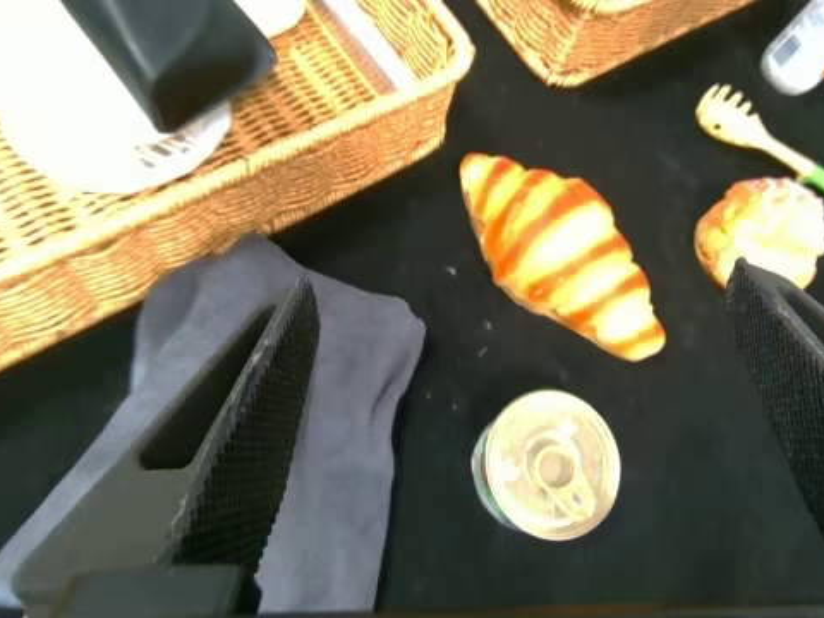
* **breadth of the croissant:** 7.5 cm
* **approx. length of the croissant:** 12.5 cm
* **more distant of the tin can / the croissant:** the croissant
